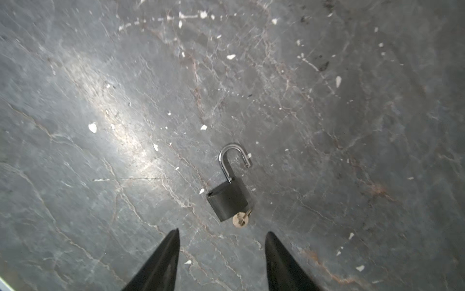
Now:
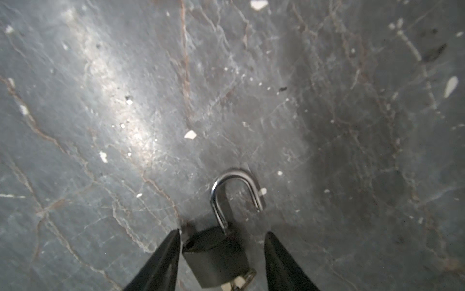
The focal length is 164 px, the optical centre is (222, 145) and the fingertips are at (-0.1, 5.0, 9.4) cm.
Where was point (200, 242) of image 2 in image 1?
[216, 190]
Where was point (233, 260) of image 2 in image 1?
[237, 199]
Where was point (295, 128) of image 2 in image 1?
[260, 115]
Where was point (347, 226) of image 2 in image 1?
[304, 171]
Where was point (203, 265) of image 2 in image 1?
[220, 203]
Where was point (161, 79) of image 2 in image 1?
[186, 99]
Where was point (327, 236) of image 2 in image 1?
[294, 179]
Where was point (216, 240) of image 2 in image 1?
[226, 187]
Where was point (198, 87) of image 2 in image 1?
[205, 101]
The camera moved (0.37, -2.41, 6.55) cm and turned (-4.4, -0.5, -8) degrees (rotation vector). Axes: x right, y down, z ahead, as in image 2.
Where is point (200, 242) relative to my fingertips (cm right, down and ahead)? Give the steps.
In image 1: (216, 190)
Lens distortion: small
Without the rotation = (216, 190) rotated by (4.4, 0.5, 8) degrees = (212, 176)
Parallax in y = 176 - 242 = -66 px
Pixels from centre = 176 - 145 = 31 px
Depth = (focal length * move down - pixels from centre * move ahead) / parallax = (164 * (-2.41) - 31 * 6.55) / (-66) = (-395.24 - 203.05) / (-66) = -598.29 / (-66) = 9.1 cm
Right of the camera: about -1.2 cm
Down from the camera: about 5.0 cm
From the fingertips = (right, down, depth) - fingertips = (-1.2, 5.0, 9.1) - (-0.1, 5.0, 9.4) = (-1.1, 0.0, -0.3) cm
Between the fingers? yes
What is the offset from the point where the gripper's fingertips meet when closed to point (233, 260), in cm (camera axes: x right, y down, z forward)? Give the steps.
In image 1: (237, 199)
Lens distortion: small
Without the rotation = (237, 199) rotated by (4.4, 0.5, 8) degrees = (231, 187)
Parallax in y = 187 - 260 = -73 px
Pixels from centre = 187 - 145 = 42 px
Depth = (focal length * move down - pixels from centre * move ahead) / parallax = (164 * (-2.41) - 42 * 6.55) / (-73) = (-395.24 - 275.1) / (-73) = -670.34 / (-73) = 9.2 cm
Right of the camera: about 0.6 cm
Down from the camera: about 6.0 cm
From the fingertips = (right, down, depth) - fingertips = (0.6, 6.0, 9.2) - (-0.1, 5.0, 9.4) = (0.7, 1.0, -0.2) cm
Between the fingers? yes
